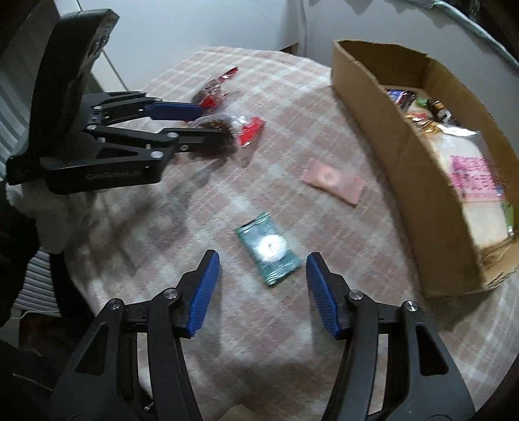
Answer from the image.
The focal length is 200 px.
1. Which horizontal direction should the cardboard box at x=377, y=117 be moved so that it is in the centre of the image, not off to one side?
left
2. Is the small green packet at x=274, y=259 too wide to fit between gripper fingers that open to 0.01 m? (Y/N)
Y
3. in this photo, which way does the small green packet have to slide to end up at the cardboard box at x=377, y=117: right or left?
right
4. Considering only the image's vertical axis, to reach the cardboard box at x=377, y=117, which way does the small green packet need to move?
up
